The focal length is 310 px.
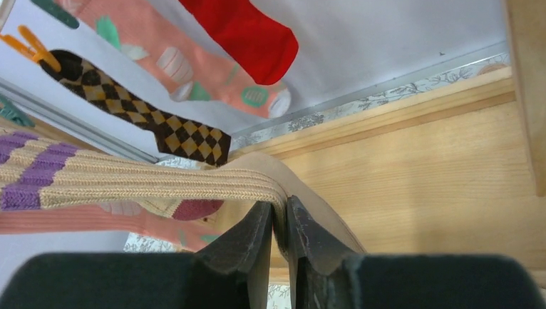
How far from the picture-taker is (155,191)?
0.409ft

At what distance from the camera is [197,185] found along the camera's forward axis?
13.0 cm

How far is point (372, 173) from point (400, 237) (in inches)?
3.98

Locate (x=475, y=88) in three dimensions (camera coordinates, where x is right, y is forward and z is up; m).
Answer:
(0.243, 0.364, 0.080)

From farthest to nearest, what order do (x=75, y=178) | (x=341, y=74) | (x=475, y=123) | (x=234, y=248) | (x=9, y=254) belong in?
(x=9, y=254), (x=341, y=74), (x=475, y=123), (x=75, y=178), (x=234, y=248)

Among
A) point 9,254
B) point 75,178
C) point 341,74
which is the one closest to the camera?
point 75,178

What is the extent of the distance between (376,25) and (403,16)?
0.119 feet

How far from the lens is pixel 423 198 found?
1.238 ft

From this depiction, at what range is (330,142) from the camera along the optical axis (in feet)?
1.670

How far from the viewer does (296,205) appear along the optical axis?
12.0 cm

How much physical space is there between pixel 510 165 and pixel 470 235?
92 millimetres

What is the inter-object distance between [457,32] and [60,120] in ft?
2.906

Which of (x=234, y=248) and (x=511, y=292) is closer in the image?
(x=511, y=292)

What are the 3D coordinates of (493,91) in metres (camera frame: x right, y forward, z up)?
(0.263, 0.360, 0.075)

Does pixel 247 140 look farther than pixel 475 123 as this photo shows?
Yes

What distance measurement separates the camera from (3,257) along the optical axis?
26.47 inches

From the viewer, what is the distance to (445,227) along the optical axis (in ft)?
1.135

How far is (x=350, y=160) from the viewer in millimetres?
476

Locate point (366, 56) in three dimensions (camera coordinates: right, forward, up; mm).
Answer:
(150, 493, 156)

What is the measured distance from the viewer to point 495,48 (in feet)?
1.400

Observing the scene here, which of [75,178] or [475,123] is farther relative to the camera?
[475,123]

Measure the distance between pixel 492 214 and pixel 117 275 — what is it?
0.389 meters

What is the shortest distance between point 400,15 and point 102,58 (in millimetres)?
529
